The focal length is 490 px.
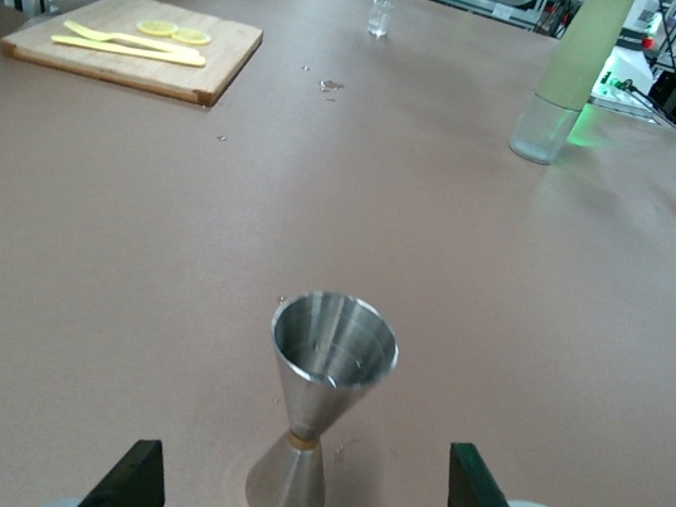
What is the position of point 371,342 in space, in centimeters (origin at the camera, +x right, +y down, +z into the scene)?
(1.4, 3.6, 19.4)

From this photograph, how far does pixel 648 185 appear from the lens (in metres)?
0.75

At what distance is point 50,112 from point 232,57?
0.28 m

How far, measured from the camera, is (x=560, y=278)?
1.550ft

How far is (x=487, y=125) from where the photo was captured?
0.79 metres

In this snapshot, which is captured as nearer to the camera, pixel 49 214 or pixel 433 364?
pixel 433 364

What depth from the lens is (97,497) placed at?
114 millimetres

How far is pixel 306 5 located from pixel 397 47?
0.871ft

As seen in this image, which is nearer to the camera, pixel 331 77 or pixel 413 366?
pixel 413 366

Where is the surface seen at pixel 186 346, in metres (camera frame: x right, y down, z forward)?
(-0.095, 0.058, 0.304)

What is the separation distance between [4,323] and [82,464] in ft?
0.35

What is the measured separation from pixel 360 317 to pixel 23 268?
25.1 cm

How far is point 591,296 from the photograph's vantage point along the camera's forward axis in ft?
1.51

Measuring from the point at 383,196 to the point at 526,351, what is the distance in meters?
0.22

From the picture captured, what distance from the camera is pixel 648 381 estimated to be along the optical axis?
38.2 cm

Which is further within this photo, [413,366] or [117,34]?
[117,34]

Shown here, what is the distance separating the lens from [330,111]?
666 millimetres

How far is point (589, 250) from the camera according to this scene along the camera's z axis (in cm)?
53.1

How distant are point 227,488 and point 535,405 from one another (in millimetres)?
215

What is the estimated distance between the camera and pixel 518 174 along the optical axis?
0.65 meters

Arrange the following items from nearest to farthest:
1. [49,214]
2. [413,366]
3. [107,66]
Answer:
1. [413,366]
2. [49,214]
3. [107,66]

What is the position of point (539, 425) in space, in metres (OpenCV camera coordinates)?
(0.135, 0.115, 0.320)

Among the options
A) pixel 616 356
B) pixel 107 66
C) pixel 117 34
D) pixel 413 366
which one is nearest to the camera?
pixel 413 366
